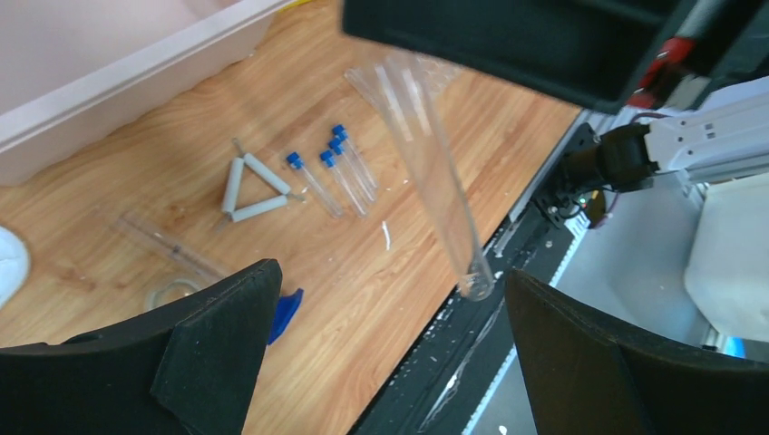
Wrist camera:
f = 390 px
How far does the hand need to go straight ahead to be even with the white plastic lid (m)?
0.081 m
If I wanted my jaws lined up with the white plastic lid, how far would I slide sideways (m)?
0.286 m left
